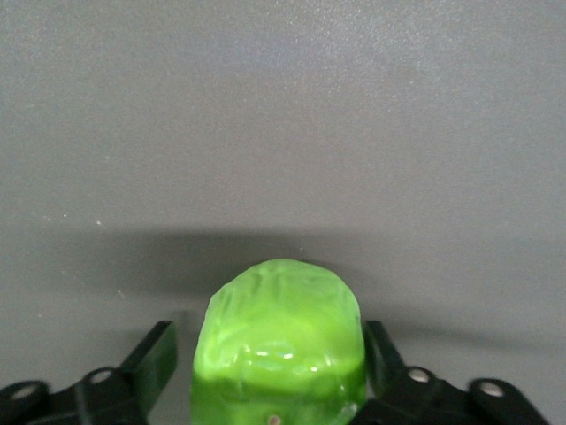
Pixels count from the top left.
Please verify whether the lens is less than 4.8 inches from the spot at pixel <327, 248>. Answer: no
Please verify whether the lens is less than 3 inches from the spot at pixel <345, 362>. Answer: no
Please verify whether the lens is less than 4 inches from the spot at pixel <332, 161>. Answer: no
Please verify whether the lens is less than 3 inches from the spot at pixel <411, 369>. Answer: no
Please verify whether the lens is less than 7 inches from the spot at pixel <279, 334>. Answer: yes
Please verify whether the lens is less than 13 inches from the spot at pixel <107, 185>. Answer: yes
